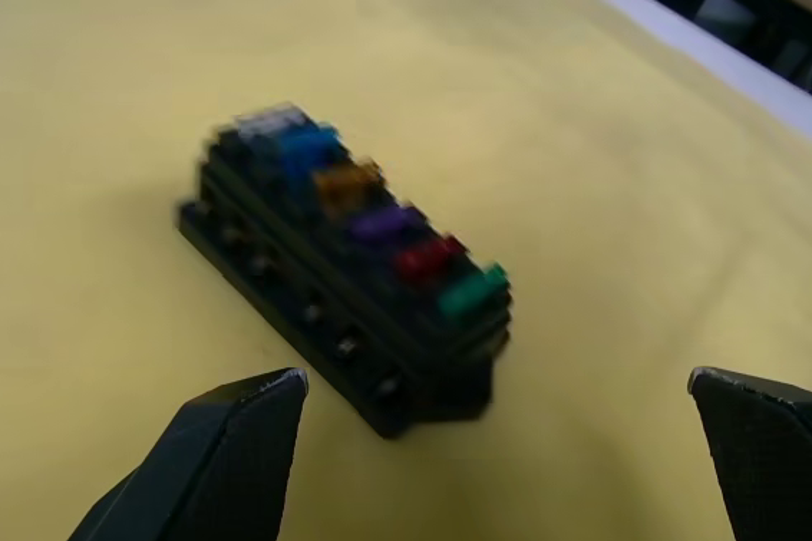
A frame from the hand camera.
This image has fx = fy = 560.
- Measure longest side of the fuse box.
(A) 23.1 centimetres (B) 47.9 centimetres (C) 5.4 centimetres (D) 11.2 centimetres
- D
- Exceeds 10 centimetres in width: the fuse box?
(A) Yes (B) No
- B
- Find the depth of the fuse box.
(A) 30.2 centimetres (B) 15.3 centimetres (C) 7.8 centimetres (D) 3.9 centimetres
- B
